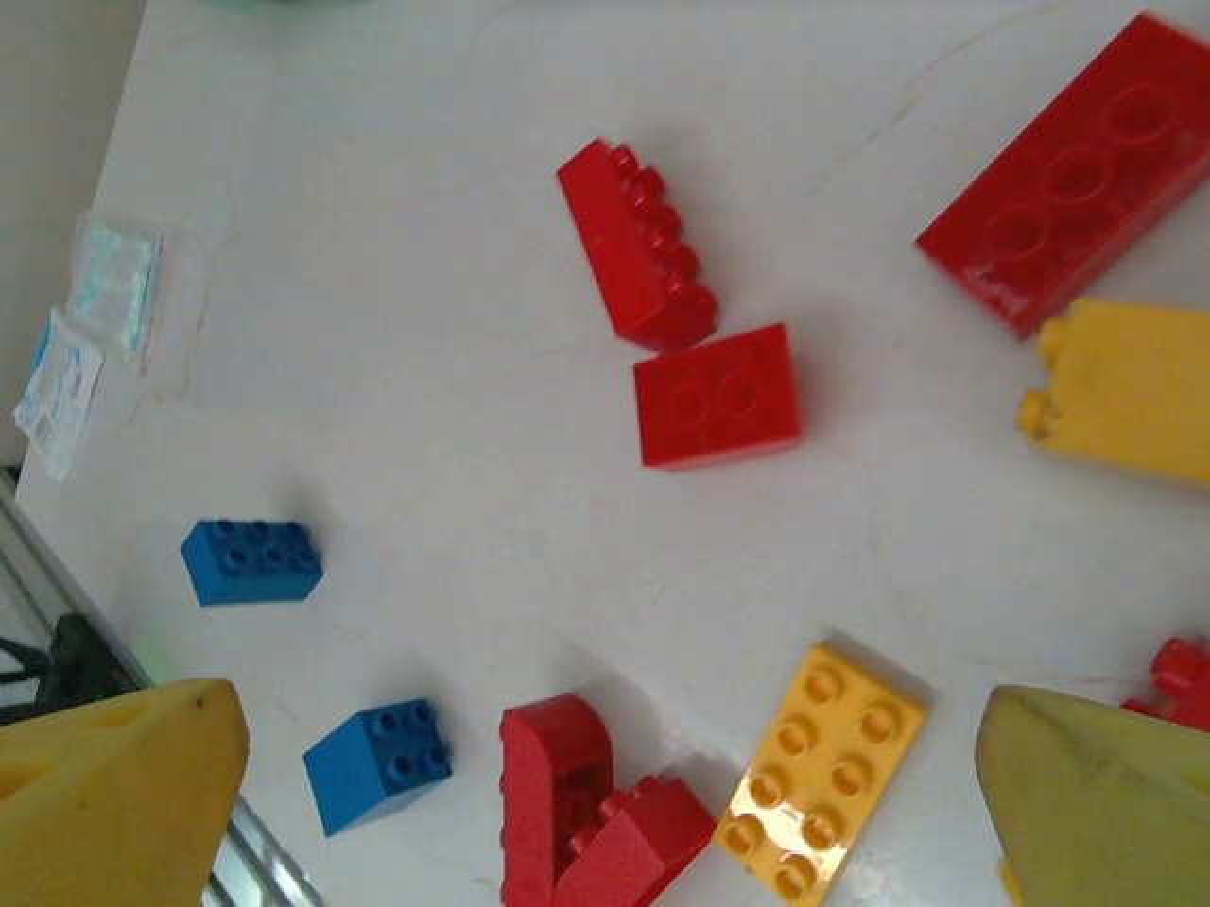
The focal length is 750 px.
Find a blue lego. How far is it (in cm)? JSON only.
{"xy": [384, 756], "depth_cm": 26.0}
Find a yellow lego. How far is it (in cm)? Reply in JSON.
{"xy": [842, 732], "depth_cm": 18.9}
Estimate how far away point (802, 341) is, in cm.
21.7
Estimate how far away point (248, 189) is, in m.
0.408
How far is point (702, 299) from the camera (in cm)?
22.4
